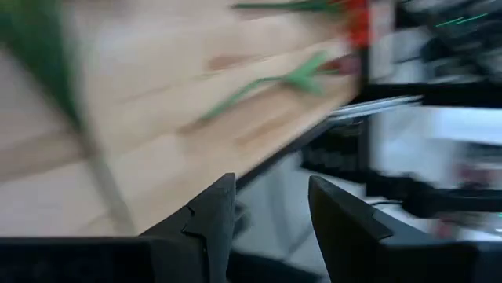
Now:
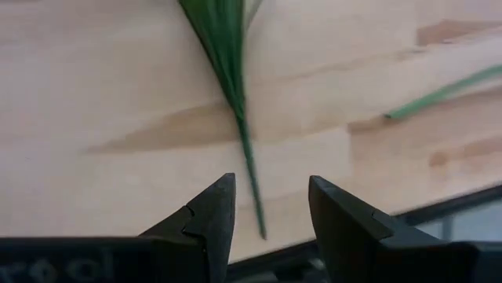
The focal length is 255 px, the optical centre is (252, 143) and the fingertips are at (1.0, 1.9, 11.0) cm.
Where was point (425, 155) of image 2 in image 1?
[231, 141]
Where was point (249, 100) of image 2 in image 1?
[95, 119]
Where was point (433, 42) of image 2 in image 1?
[218, 68]
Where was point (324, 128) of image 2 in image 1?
[159, 134]
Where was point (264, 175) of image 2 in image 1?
[122, 182]
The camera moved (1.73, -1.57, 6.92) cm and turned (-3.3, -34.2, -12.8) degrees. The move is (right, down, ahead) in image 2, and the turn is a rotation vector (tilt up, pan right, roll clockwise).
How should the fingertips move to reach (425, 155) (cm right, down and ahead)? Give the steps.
In image 1: (231, 141)
Lens distortion: small, but the shift is too small to rely on once the turn is undone
Depth ~ 21.4 cm
Right of the camera ~ 14.7 cm
Down from the camera ~ 1.0 cm
Offset = (right, down, depth) - fingertips = (14.7, 1.0, 21.4) - (1.0, 1.9, 11.0) = (13.7, -0.9, 10.4) cm
Between the fingers? no
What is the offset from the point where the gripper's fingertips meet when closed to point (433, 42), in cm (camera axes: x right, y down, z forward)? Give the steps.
In image 1: (218, 68)
Lens distortion: small, but the shift is too small to rely on once the turn is undone
Depth ~ 18.4 cm
Right of the camera ~ 13.2 cm
Down from the camera ~ -7.4 cm
Offset = (right, down, depth) - fingertips = (13.2, -7.4, 18.4) - (1.0, 1.9, 11.0) = (12.2, -9.3, 7.4) cm
Between the fingers? no
